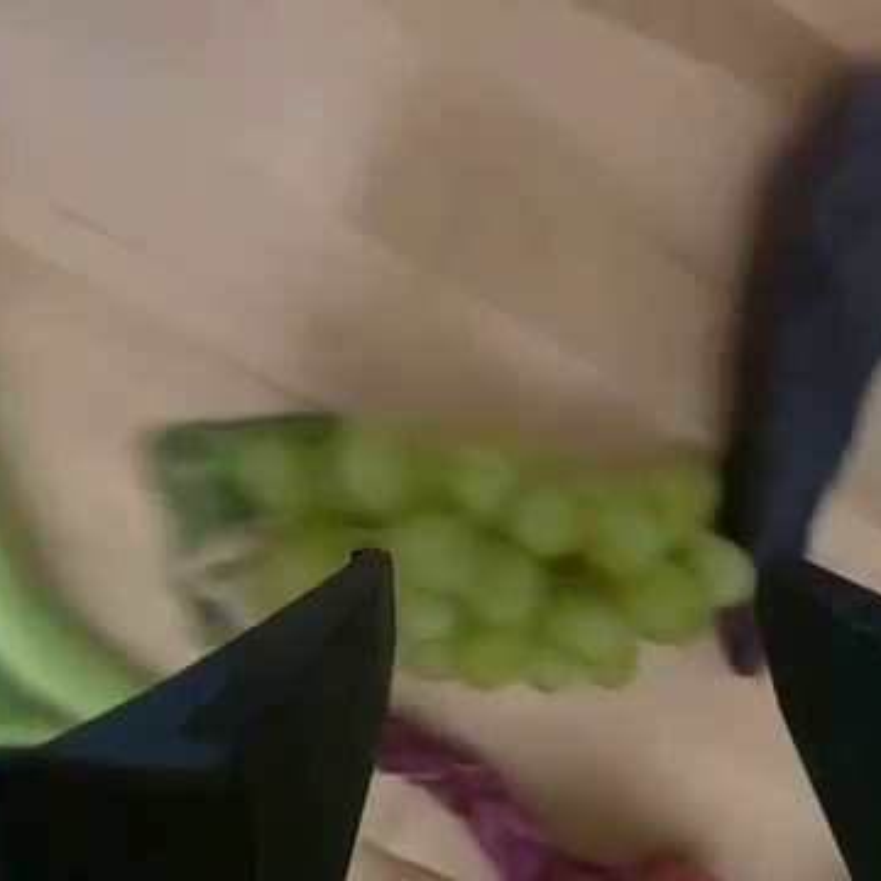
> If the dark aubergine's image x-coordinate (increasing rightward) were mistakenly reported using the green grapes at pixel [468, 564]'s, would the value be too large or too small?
Too small
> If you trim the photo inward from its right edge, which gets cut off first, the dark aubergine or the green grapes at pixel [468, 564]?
The dark aubergine
